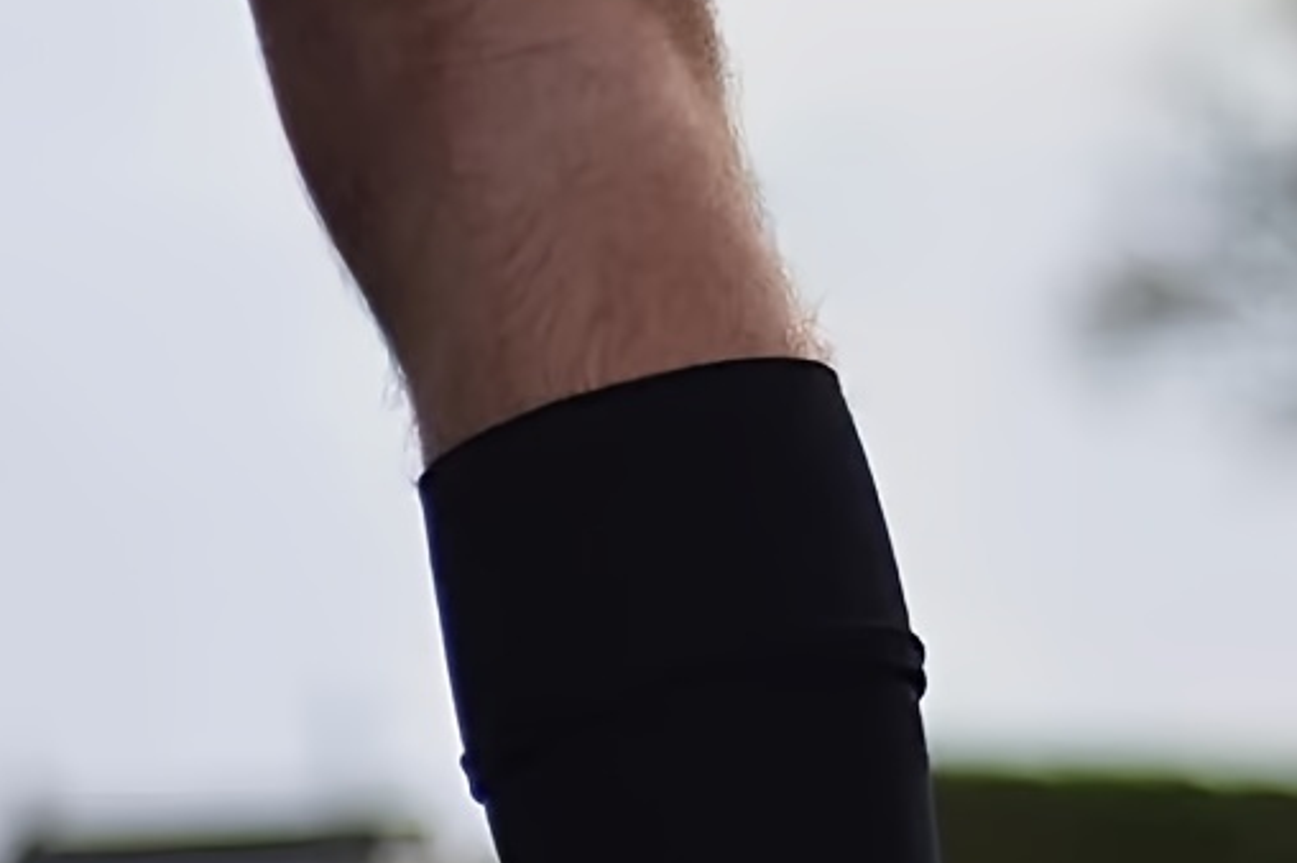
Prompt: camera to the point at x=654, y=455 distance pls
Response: 113.6 centimetres

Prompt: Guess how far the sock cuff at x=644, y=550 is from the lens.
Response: 113.3 centimetres

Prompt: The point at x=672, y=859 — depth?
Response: 112.6 centimetres

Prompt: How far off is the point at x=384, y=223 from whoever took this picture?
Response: 118.4 centimetres

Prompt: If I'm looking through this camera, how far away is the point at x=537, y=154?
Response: 115.4 centimetres

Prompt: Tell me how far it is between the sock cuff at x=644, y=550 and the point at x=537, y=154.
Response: 10.0 centimetres

